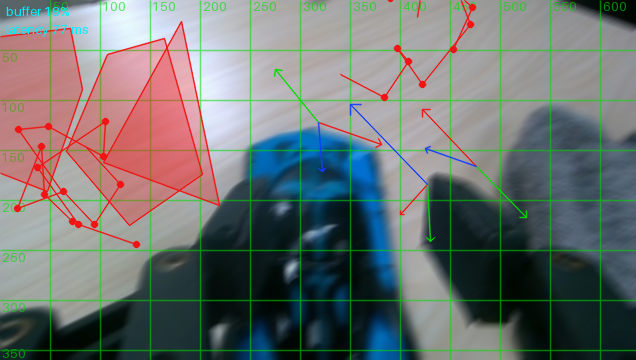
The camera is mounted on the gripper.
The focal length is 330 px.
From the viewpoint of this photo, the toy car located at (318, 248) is 0.12 m away.
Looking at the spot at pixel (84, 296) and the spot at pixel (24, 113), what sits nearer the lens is the spot at pixel (84, 296).
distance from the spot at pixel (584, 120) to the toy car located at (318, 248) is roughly 0.17 m
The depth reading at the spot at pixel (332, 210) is 0.13 m.
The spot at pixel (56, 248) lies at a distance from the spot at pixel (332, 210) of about 0.13 m.
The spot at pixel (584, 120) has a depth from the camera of 0.18 m.
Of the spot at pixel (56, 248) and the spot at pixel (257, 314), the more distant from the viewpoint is the spot at pixel (56, 248).
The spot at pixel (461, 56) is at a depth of 0.29 m.
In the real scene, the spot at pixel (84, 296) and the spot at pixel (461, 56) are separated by 0.32 m, point to point.
